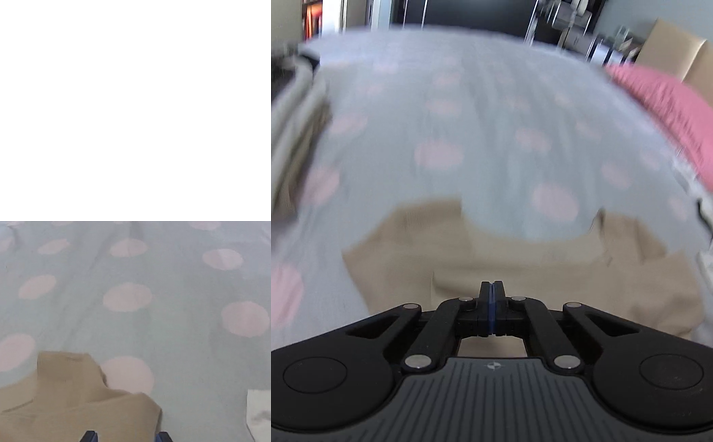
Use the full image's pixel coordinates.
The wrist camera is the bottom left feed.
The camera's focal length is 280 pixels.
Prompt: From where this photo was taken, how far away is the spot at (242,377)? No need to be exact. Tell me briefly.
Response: About 298mm from the camera.

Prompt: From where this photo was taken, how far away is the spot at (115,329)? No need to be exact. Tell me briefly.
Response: About 375mm from the camera.

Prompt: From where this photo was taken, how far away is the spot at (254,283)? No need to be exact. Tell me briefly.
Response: About 411mm from the camera.

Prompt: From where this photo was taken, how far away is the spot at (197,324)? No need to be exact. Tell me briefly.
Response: About 364mm from the camera.

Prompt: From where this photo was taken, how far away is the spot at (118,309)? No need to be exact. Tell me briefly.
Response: About 402mm from the camera.

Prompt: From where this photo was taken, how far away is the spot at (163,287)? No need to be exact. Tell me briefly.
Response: About 424mm from the camera.

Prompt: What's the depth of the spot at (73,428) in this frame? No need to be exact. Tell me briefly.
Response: Maybe 247mm.

